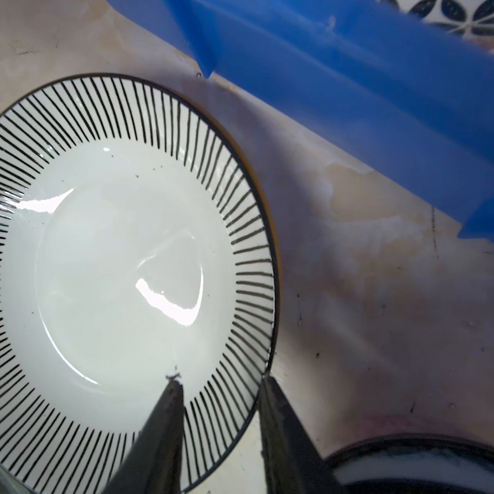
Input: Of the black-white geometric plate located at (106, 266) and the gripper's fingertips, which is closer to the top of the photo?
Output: the black-white geometric plate located at (106, 266)
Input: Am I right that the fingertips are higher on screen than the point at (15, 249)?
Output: no
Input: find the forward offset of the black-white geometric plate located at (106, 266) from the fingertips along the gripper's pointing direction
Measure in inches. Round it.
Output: 4
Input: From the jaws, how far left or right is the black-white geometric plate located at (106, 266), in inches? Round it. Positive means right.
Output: -3
